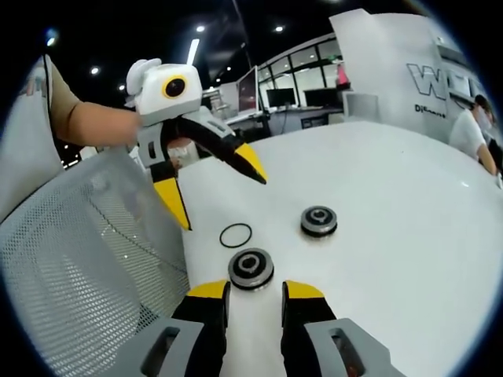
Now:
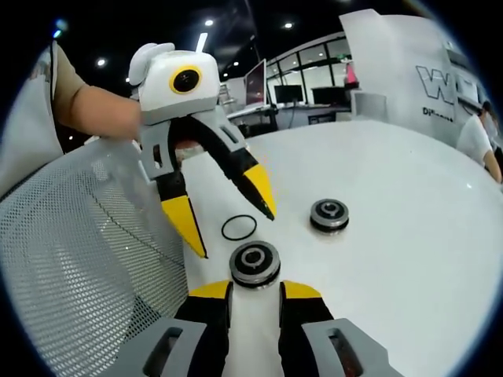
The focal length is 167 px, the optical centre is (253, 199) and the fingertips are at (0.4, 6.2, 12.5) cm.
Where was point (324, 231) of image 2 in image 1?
[315, 236]
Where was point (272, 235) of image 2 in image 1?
[265, 241]
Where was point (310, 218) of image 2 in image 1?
[300, 225]
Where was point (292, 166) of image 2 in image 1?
[284, 173]
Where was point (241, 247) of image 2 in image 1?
[238, 254]
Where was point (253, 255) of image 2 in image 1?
[249, 261]
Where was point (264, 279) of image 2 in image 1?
[259, 282]
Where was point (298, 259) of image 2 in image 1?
[290, 262]
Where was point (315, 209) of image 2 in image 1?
[305, 216]
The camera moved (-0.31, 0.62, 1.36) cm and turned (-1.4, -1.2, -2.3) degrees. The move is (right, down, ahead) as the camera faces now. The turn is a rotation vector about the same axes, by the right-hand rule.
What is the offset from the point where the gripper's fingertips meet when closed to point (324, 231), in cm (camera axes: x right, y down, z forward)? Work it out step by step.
In image 1: (315, 236)
Lens distortion: small
With the camera's turn undone = (315, 236) rotated by (1.4, 1.2, 2.3) degrees = (317, 235)
Parallax in x = 317 - 324 = -7 px, too small to triangulate
Depth: about 15.3 cm
Right of the camera: about 7.1 cm
Down from the camera: about 3.2 cm
Offset = (right, down, depth) - fingertips = (7.1, 3.2, 15.3) - (0.4, 6.2, 12.5) = (6.7, -3.0, 2.8) cm
Between the fingers? no
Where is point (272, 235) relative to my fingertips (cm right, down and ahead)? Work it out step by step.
In image 1: (265, 241)
Lens distortion: small
With the camera's turn undone = (265, 241) rotated by (1.4, 1.2, 2.3) degrees = (267, 237)
Parallax in x = 267 - 272 = -5 px, too small to triangulate
Depth: about 17.3 cm
Right of the camera = (x - centre x) * depth / focal length = (272 - 253) * 17.3 / 167 = 2.0 cm
Down from the camera = (y - centre y) * depth / focal length = (235 - 199) * 17.3 / 167 = 3.7 cm
Offset = (right, down, depth) - fingertips = (2.0, 3.7, 17.3) - (0.4, 6.2, 12.5) = (1.6, -2.5, 4.8) cm
Between the fingers? no
